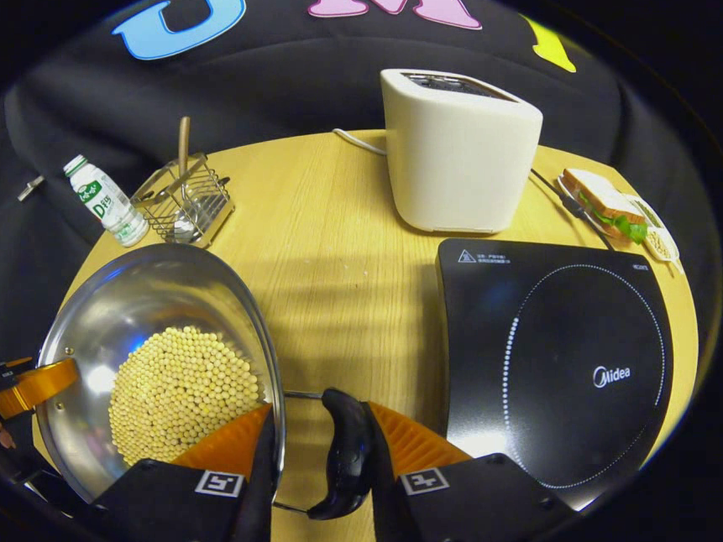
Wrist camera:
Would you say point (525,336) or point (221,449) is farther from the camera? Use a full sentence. Comparing point (221,449) and point (525,336), the more distant object is point (525,336).
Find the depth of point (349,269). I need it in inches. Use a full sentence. From the viewpoint of this photo, point (349,269) is 10.0 inches away.
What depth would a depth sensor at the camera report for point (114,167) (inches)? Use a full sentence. From the look of it, point (114,167) is 15.9 inches from the camera.
